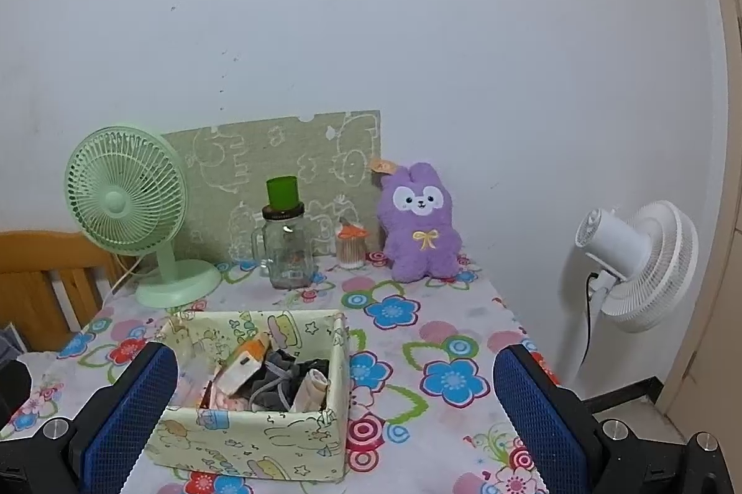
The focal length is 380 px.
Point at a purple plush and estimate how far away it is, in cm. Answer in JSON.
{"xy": [415, 203], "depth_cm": 65.5}
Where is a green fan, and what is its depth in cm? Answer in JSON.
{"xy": [125, 180], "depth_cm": 50.5}
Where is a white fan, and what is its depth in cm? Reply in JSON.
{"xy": [646, 256], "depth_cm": 57.4}
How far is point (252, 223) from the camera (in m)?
0.770
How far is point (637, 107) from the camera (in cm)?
67.0
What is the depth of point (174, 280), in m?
0.668
